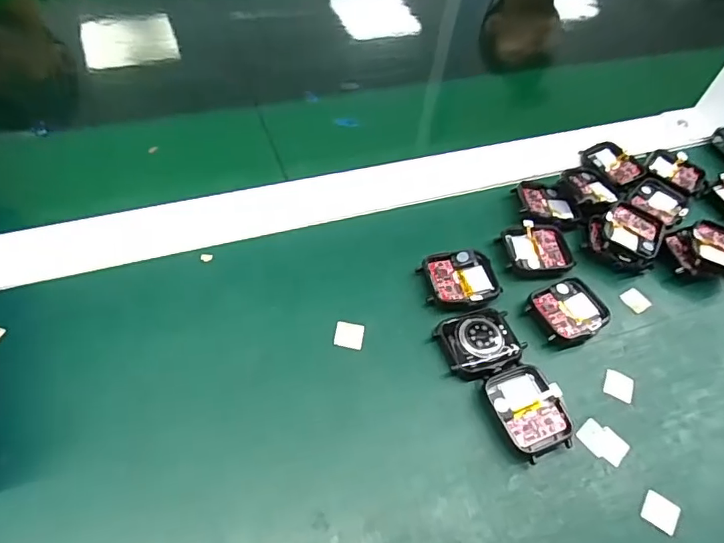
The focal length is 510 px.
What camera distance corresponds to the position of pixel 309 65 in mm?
1000

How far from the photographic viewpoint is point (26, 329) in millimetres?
272

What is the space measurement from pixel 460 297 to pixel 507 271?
41 millimetres

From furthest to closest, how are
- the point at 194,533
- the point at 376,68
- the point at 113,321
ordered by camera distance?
the point at 376,68, the point at 113,321, the point at 194,533

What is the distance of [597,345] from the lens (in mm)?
298

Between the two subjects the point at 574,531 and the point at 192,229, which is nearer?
the point at 574,531

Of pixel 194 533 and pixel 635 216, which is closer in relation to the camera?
pixel 194 533

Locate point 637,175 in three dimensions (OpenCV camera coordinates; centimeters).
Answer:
(21.0, -7.3, 38.7)

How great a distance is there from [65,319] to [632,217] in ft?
1.176

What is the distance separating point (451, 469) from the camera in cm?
25.2

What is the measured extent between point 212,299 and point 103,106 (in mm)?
1066

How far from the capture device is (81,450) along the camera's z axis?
241 millimetres

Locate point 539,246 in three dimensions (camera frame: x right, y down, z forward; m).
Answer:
(0.118, -0.017, 0.337)

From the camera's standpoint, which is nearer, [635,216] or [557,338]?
[557,338]

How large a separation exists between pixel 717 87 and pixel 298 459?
1.514 feet

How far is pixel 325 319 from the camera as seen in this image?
0.294 m

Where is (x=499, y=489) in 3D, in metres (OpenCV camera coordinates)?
(0.068, 0.107, 0.250)

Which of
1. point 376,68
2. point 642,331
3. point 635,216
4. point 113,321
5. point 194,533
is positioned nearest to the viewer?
point 194,533

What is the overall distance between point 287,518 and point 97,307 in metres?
0.155

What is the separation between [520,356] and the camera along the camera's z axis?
28.7 cm

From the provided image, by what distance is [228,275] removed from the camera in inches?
11.93

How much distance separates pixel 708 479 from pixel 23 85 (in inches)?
48.41

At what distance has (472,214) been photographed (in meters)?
0.353
